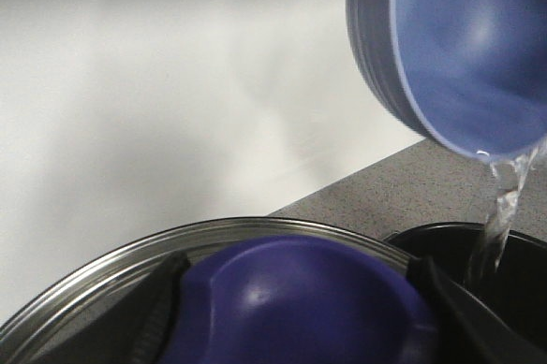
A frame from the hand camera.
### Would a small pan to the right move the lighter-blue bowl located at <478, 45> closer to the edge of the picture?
No

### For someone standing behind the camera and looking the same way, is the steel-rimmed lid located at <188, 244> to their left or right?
Left

